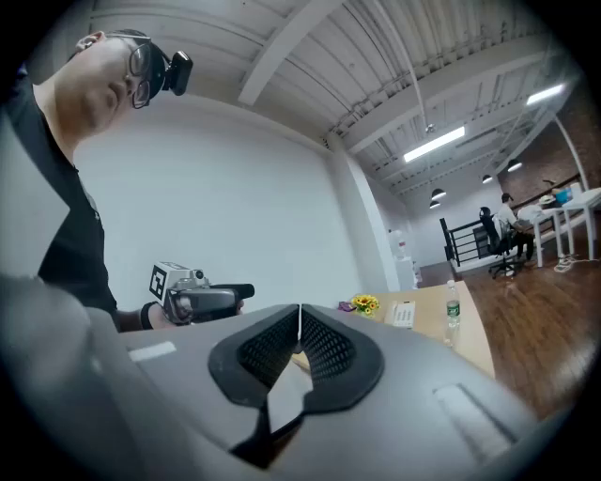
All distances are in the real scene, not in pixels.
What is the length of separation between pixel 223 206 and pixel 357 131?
2.121 m

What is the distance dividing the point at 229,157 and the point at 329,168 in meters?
1.367

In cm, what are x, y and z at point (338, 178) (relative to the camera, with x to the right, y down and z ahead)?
(50.3, -78.5, 181.4)

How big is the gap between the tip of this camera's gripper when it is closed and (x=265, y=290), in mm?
799

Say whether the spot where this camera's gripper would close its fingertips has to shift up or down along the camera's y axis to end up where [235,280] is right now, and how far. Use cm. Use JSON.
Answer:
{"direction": "down", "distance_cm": 19.1}

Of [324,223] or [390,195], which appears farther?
[390,195]

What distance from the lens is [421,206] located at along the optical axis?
490.9 centimetres

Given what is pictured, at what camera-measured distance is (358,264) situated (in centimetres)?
160.2

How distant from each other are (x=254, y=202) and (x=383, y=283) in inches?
63.04

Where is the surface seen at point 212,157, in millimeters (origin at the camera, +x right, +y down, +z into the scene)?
(-629, -562, 831)

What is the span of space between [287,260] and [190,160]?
0.964 m

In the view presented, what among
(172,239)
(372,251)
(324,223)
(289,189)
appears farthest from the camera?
(372,251)

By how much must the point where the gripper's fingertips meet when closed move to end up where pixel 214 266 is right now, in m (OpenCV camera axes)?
(-0.458, 0.106, 0.575)

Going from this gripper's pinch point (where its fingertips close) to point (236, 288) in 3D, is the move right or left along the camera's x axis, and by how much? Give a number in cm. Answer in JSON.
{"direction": "left", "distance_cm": 11.6}

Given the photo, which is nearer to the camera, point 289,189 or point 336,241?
point 289,189

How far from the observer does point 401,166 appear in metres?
2.826

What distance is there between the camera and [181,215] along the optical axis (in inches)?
24.89

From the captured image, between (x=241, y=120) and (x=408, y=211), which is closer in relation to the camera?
(x=241, y=120)

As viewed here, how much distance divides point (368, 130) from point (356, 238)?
5.060 ft

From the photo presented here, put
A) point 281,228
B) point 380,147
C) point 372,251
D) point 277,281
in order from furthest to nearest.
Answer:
point 380,147
point 372,251
point 281,228
point 277,281

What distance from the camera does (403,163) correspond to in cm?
278.9

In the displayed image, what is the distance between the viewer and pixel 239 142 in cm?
101.3

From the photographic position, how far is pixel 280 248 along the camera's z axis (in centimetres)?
98.6

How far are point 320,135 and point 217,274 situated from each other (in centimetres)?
220.7

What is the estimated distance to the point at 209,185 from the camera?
0.776 m

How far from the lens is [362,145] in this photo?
1.794 m

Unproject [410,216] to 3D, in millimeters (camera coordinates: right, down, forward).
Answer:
(4696, -865, 5179)
